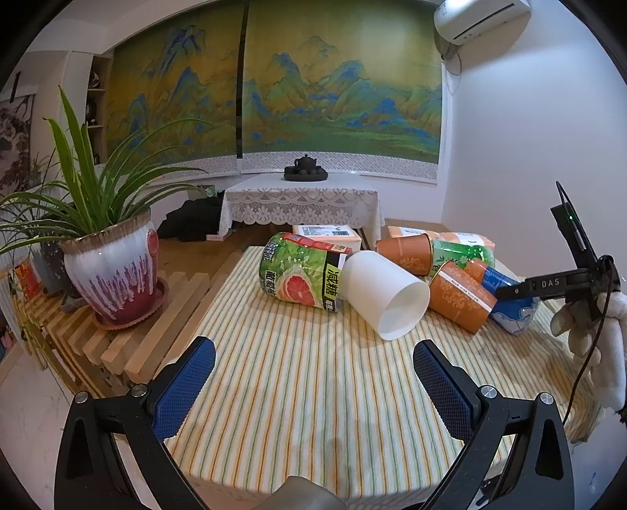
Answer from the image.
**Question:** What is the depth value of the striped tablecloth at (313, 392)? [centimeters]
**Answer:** 19.4

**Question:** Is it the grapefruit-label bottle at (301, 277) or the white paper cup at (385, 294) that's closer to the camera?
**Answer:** white paper cup

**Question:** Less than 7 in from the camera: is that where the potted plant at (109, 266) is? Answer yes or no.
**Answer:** no

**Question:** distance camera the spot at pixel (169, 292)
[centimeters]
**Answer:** 36.2

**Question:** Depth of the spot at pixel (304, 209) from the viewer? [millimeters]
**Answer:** 1065

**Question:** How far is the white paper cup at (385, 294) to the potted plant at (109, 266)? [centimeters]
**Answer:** 31.4

